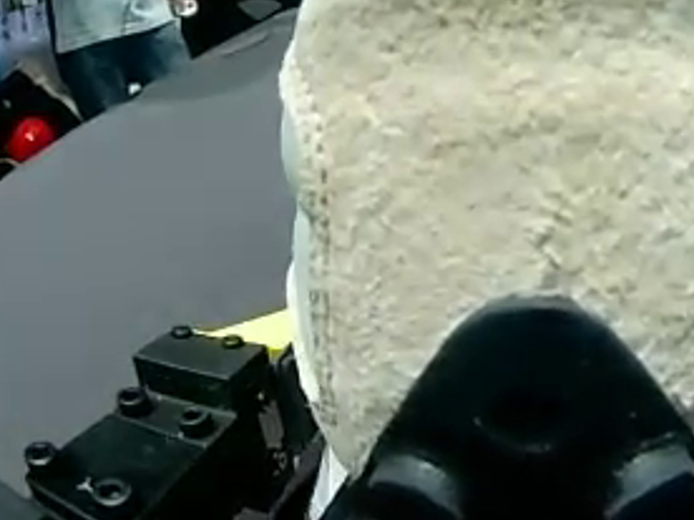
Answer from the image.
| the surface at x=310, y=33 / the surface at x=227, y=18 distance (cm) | 282 |
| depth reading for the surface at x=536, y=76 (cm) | 5 |
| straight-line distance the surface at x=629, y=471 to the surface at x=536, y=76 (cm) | 5 |
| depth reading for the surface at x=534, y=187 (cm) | 6 |
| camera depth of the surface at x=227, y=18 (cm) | 255 |
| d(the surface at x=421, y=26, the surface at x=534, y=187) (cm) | 2 |
